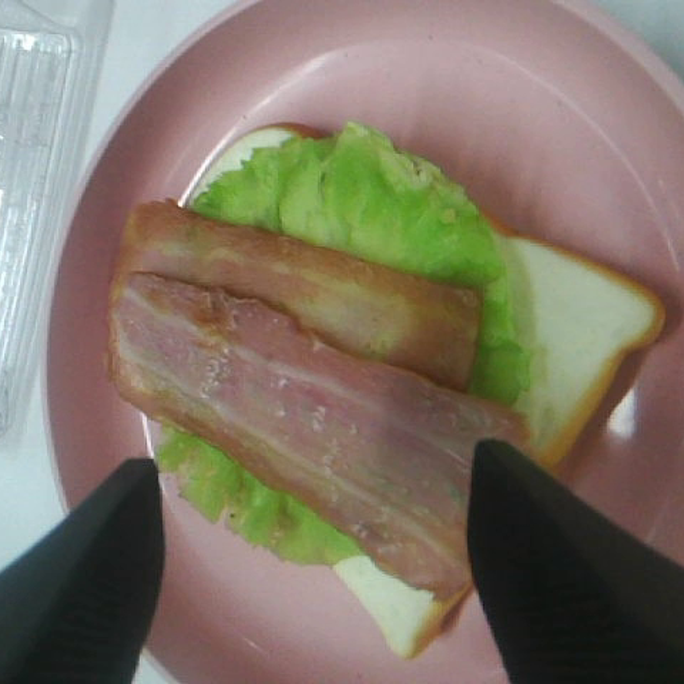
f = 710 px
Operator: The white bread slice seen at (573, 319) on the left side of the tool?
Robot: no
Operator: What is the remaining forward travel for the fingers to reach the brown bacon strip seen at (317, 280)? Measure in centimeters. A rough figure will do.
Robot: 8
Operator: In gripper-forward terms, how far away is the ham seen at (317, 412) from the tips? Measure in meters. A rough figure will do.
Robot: 0.06
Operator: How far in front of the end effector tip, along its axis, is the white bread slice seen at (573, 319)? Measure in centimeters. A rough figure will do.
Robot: 5
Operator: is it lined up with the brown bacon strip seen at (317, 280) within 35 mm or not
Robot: yes
